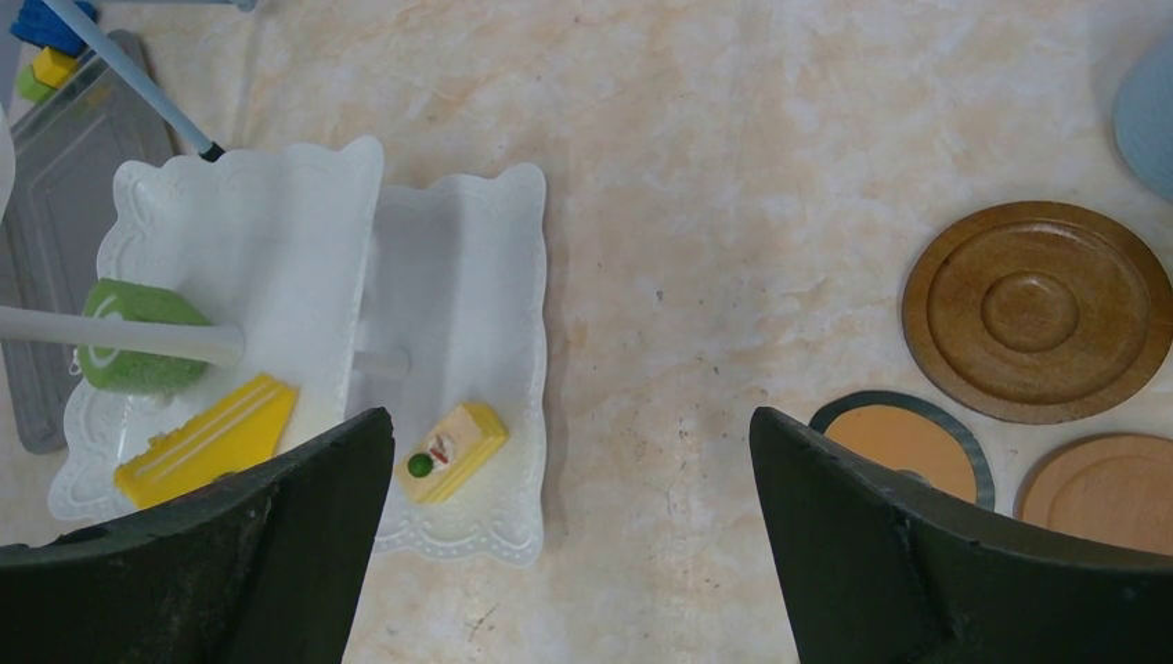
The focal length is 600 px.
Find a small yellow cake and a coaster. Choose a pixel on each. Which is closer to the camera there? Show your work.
Small yellow cake: pixel (466, 439), depth ≈ 35.1 cm
Coaster: pixel (1036, 305), depth ≈ 29.1 cm
Compare the depths: 29.1 < 35.1
Closer to the camera: coaster
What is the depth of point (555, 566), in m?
0.360
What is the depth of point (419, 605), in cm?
38.8
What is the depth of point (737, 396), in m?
0.338
